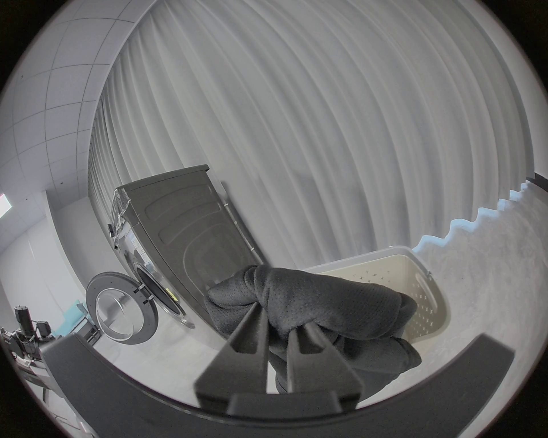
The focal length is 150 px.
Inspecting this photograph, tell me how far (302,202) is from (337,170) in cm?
23.9

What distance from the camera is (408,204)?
53.0 centimetres

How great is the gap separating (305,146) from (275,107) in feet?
0.72

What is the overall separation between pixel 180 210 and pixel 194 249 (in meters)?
0.14

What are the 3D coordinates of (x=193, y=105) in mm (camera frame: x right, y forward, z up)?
(-456, 642, 637)

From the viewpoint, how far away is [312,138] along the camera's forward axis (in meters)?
0.58

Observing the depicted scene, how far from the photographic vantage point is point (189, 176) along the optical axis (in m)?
0.52

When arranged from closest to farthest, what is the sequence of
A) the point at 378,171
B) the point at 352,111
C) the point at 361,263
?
the point at 361,263 < the point at 352,111 < the point at 378,171

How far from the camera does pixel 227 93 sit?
0.57m

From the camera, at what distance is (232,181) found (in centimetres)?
77.5

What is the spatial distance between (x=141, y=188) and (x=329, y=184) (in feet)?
2.32

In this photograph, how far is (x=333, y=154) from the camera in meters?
0.60

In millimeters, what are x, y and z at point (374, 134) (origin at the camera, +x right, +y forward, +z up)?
(409, 494, 347)

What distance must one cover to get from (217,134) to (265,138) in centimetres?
28.0

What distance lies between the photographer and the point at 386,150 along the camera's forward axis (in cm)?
49.7

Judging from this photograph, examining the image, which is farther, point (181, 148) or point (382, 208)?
point (181, 148)

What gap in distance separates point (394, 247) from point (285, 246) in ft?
2.08

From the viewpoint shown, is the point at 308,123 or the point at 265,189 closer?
the point at 308,123

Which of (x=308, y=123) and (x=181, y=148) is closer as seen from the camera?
(x=308, y=123)

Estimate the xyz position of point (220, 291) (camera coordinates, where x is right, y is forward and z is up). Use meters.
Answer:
(-0.037, 0.090, -0.049)

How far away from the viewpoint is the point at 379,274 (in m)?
0.34

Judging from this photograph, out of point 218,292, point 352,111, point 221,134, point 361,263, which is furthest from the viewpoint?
point 221,134

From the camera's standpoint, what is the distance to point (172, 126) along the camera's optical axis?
71.9 cm
